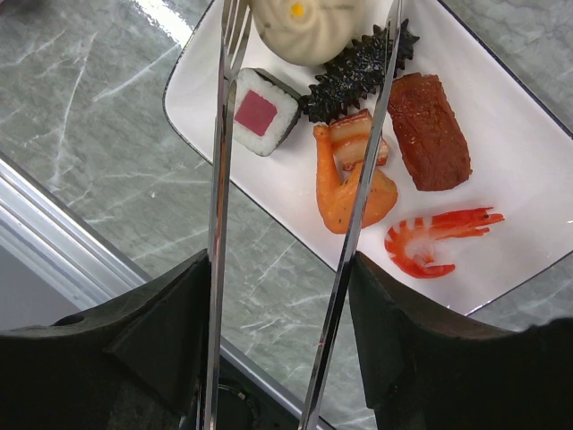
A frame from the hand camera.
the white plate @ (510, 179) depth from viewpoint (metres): 0.21
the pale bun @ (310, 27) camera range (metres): 0.18
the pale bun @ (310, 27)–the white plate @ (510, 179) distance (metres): 0.15
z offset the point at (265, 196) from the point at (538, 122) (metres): 0.05
